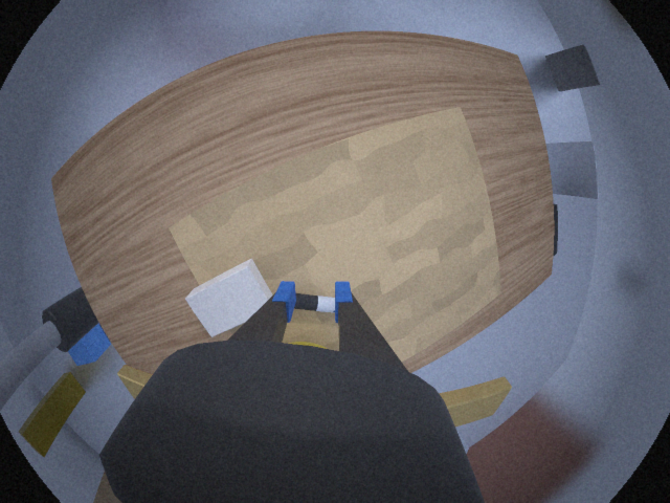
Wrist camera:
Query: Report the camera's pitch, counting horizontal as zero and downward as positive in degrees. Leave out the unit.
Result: 72
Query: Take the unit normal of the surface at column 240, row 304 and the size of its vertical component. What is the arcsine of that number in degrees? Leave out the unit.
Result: 90
